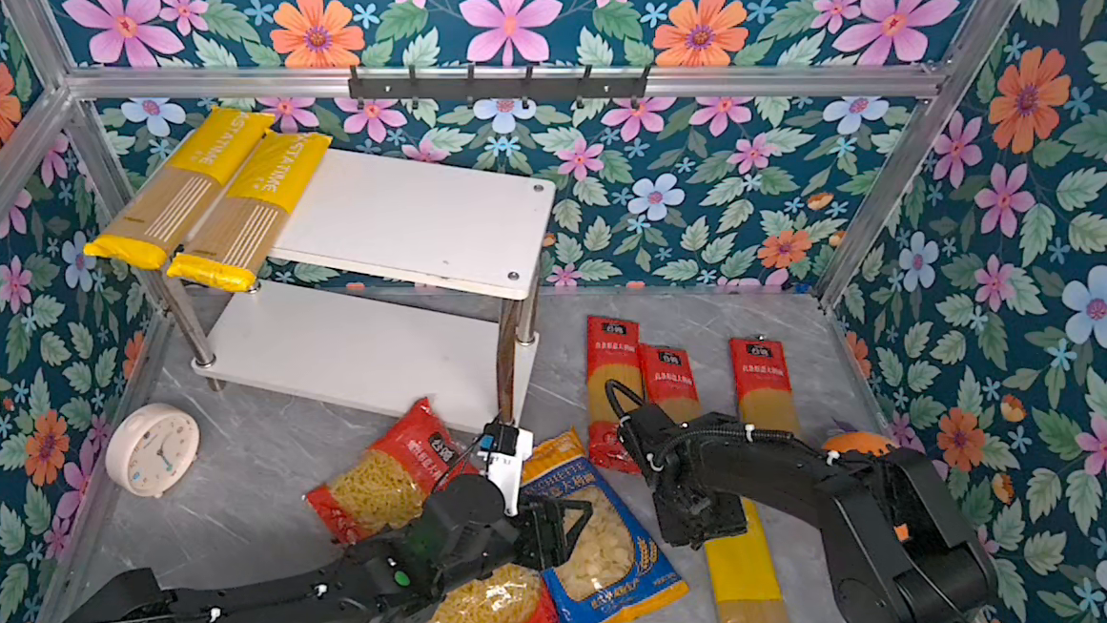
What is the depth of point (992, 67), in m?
0.90
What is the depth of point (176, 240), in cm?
79.1
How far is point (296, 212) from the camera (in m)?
0.84
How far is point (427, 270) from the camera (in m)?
0.77
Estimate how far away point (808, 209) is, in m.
1.14
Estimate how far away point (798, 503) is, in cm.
57.6
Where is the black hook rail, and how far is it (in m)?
(412, 87), 0.942 m
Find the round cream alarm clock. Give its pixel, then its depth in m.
(151, 449), 0.937 m
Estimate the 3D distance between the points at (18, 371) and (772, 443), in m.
0.90
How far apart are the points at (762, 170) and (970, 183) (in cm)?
26.7
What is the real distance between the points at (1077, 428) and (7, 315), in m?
1.28
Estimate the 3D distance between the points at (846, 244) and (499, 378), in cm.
69.2
